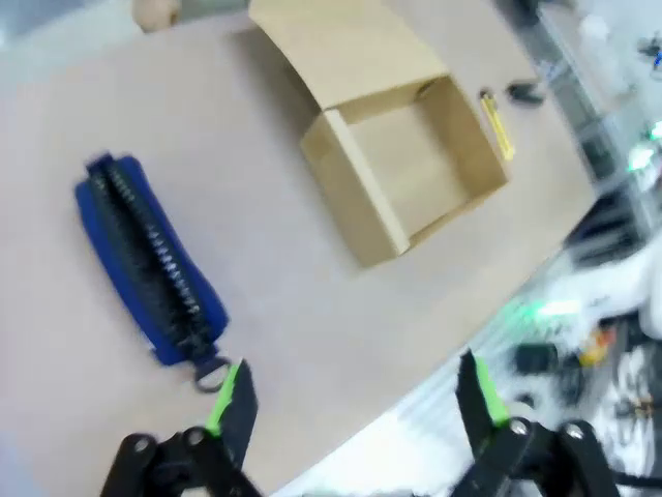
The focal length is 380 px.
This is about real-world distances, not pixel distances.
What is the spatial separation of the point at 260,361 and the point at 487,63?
752mm

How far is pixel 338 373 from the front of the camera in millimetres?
441

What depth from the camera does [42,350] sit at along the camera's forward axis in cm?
30.0

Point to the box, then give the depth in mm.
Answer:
[399,172], 536 mm

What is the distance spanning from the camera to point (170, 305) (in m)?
0.290

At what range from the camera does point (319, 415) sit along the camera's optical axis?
419 mm

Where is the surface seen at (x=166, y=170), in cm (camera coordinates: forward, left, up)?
(39.6, 19.1, 9.7)

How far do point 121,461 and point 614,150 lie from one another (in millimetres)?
1916

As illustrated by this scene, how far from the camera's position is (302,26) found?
42.4 cm

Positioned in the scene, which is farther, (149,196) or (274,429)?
(274,429)

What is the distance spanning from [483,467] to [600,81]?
2.125m

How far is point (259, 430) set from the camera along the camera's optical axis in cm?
38.5

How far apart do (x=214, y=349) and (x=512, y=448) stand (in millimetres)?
284

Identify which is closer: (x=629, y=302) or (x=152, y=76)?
(x=152, y=76)

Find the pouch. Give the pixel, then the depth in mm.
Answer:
[150,259], 288 mm

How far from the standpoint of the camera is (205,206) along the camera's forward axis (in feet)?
1.343

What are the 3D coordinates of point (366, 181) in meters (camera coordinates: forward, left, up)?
(0.400, -0.038, 0.079)

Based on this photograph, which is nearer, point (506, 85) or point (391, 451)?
point (391, 451)

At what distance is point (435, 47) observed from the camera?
0.638m
